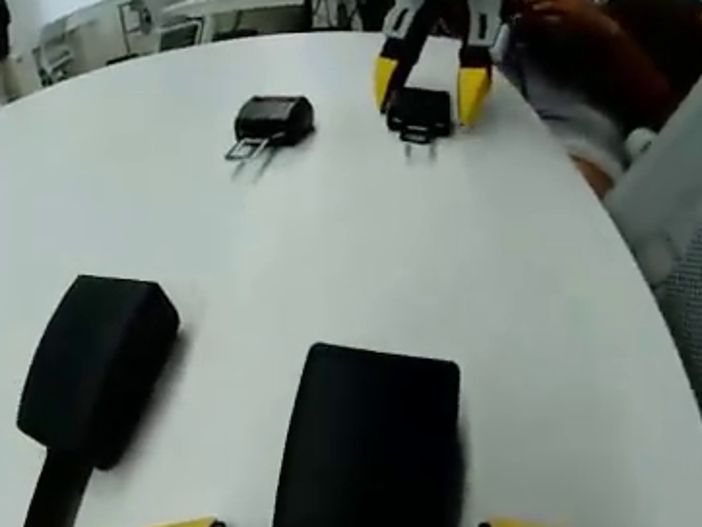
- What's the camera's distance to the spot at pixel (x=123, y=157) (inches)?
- around 11.6 inches
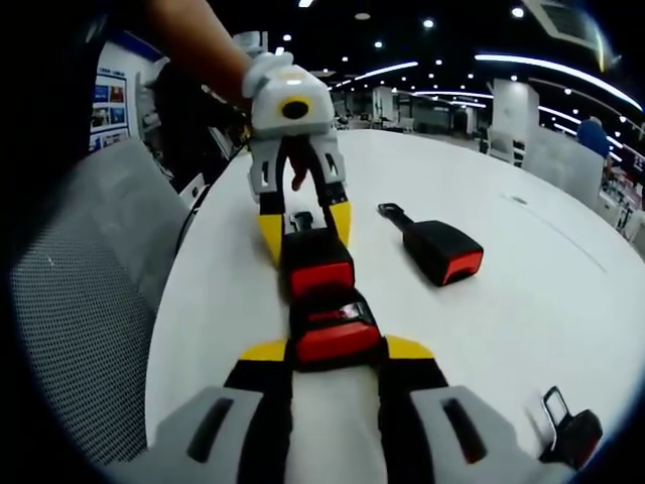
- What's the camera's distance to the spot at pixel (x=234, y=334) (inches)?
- around 5.2 inches
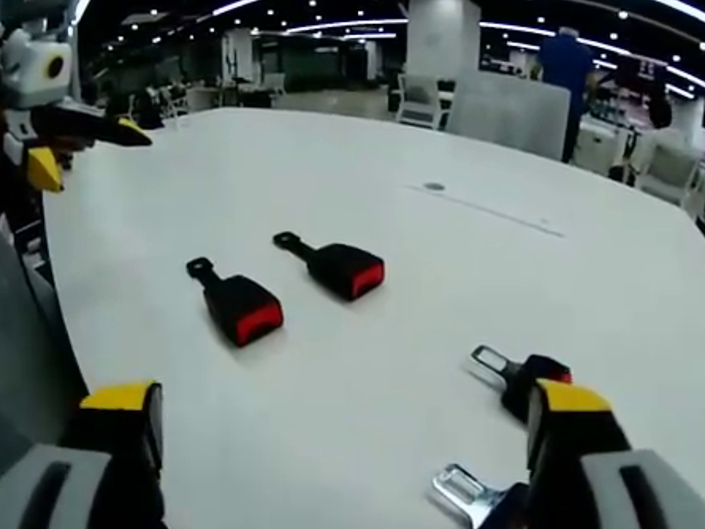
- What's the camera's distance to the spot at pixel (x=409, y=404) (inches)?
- around 8.9 inches
